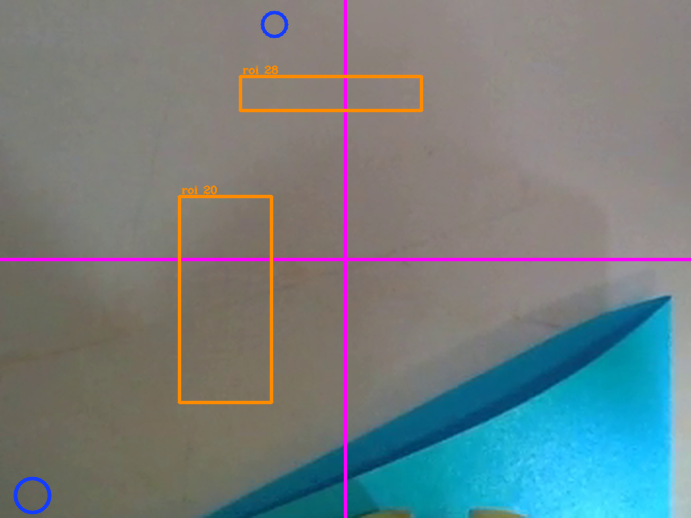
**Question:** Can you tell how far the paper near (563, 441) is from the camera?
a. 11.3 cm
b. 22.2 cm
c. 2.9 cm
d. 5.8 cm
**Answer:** a

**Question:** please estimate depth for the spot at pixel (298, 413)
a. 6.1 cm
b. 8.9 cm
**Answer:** b

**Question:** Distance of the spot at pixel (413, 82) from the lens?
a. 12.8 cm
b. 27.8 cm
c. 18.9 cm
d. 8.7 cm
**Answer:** d

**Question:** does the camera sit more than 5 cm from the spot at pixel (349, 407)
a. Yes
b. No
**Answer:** a

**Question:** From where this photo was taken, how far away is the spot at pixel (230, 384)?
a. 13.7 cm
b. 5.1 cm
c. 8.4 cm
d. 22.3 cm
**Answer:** c

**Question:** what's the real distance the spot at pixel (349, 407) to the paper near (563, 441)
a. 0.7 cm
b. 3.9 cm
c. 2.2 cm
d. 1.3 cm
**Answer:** b

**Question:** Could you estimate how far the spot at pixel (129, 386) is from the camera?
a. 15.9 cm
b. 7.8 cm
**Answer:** b

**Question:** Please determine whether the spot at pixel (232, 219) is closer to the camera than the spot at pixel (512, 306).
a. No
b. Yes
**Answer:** b

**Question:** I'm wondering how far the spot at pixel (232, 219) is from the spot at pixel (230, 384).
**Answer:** 1.8 cm.

